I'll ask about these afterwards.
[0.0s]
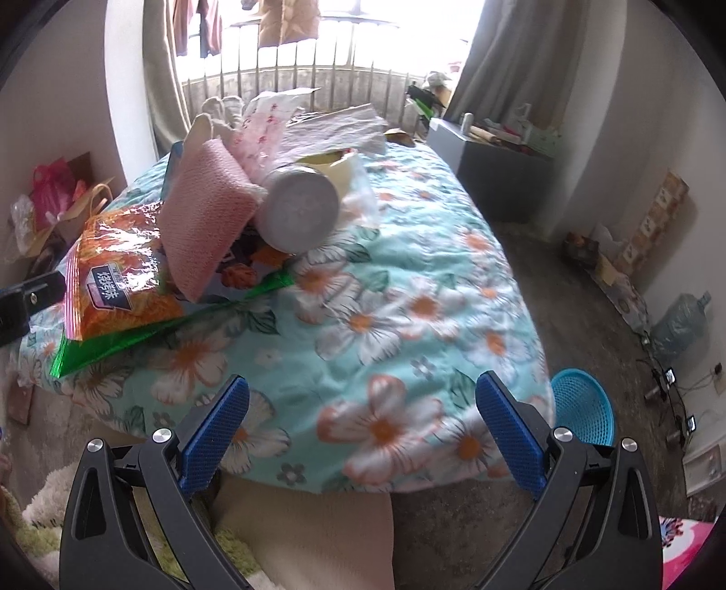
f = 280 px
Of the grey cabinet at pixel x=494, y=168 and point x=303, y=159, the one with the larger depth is the grey cabinet at pixel x=494, y=168.
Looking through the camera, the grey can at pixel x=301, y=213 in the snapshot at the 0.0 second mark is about 0.191 metres away.
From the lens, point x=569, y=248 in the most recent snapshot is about 1.117 metres away.
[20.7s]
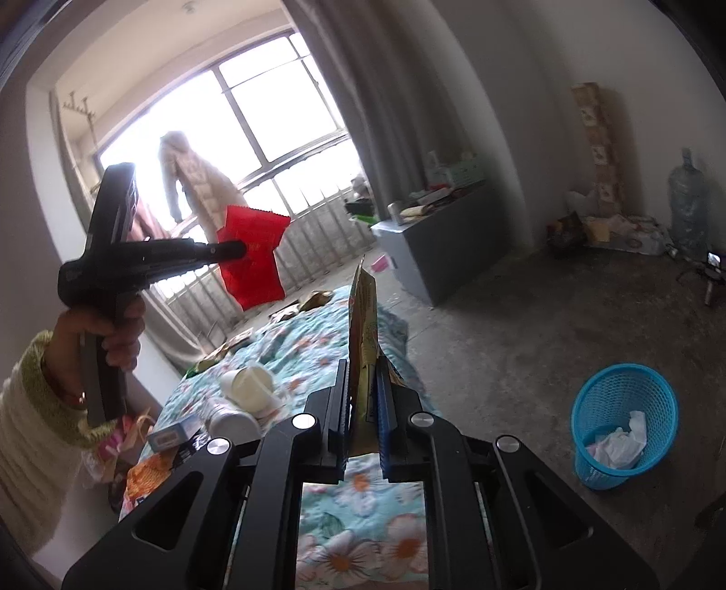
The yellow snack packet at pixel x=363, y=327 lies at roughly 0.122 metres from the camera.
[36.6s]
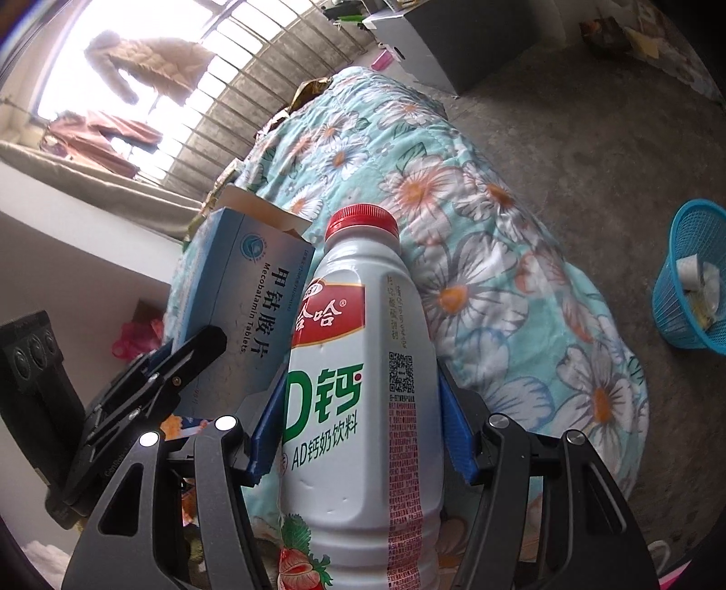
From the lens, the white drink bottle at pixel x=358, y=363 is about 0.082 metres away.
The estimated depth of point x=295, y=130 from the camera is 0.312 metres.
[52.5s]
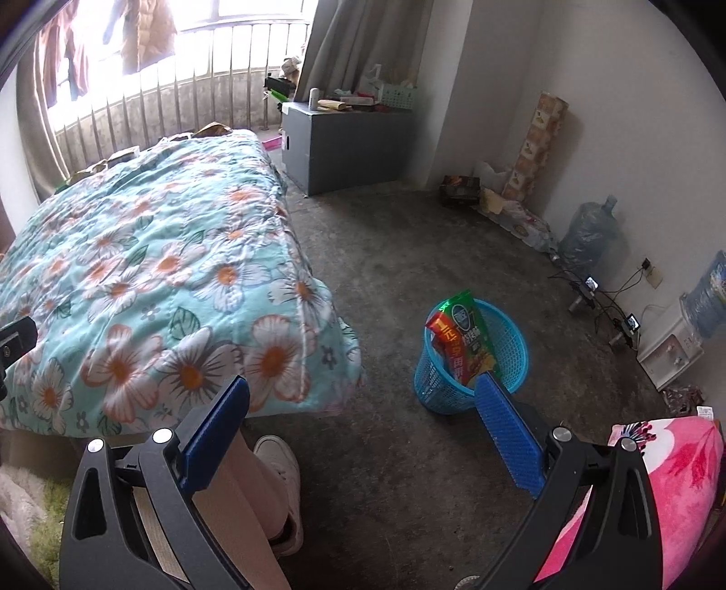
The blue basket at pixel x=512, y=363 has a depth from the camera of 0.571 metres.
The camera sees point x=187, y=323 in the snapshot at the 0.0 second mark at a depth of 0.185 metres.
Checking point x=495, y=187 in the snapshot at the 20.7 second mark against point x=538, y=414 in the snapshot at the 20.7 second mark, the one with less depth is point x=538, y=414 in the snapshot at the 20.7 second mark.
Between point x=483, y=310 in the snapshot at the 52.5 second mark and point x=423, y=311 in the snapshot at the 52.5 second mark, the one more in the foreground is point x=483, y=310 in the snapshot at the 52.5 second mark.
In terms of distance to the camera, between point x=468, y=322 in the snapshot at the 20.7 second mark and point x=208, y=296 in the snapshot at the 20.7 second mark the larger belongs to point x=208, y=296 in the snapshot at the 20.7 second mark.
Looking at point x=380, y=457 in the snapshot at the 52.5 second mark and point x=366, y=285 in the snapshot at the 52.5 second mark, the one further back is point x=366, y=285 in the snapshot at the 52.5 second mark.
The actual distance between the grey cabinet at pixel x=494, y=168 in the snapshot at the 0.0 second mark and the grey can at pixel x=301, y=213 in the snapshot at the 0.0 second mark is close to 1.203 metres.
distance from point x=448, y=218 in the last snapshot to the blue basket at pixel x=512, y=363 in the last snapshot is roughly 0.904 metres
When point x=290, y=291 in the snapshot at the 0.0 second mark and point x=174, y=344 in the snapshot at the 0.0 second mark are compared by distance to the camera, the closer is point x=174, y=344 in the snapshot at the 0.0 second mark.
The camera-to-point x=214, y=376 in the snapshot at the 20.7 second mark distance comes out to 0.564 metres.
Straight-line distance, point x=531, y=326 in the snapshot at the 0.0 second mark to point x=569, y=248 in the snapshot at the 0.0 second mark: 1.305 metres.
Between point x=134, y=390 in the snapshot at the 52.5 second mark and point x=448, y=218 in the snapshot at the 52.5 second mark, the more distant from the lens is point x=448, y=218 in the snapshot at the 52.5 second mark.
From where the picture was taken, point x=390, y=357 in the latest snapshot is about 0.762 metres away.
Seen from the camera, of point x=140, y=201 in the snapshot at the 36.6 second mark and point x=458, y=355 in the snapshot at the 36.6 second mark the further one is point x=140, y=201 in the snapshot at the 36.6 second mark.
